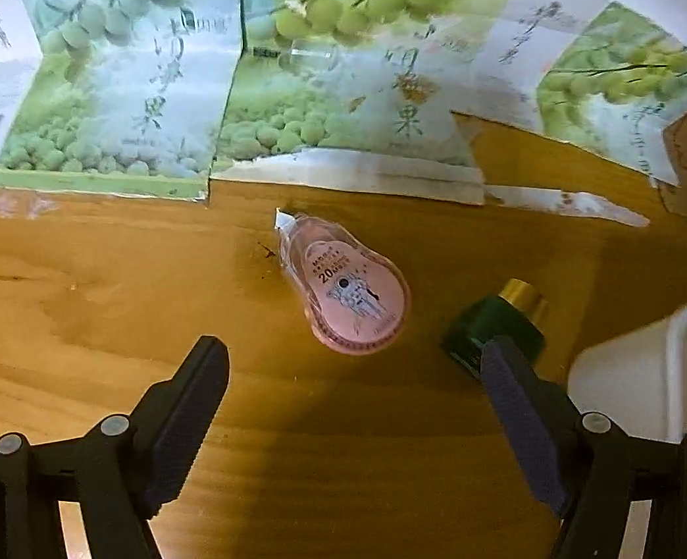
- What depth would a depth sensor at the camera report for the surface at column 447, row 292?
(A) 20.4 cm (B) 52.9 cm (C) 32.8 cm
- (A)
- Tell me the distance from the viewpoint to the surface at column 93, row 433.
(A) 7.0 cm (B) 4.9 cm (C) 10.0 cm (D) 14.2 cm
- (A)
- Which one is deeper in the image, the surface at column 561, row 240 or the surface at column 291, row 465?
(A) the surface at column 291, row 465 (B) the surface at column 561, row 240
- (B)
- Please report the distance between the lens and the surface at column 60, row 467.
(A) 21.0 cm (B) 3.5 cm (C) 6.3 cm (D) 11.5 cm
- (C)
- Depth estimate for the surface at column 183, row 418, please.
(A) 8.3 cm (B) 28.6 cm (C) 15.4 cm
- (A)
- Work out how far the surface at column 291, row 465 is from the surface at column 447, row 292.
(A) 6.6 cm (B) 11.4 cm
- (B)
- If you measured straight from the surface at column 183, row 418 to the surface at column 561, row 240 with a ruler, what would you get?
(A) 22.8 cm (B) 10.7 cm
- (A)
